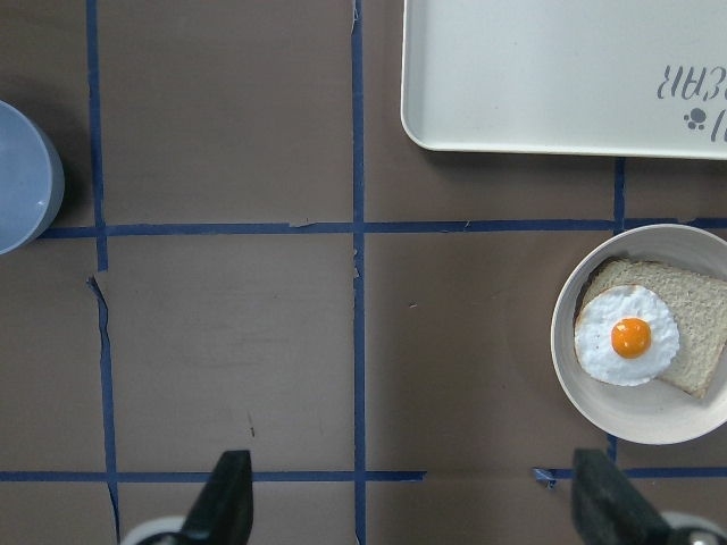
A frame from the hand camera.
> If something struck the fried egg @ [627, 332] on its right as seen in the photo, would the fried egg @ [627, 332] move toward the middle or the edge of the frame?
the middle
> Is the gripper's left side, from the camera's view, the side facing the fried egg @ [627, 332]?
no
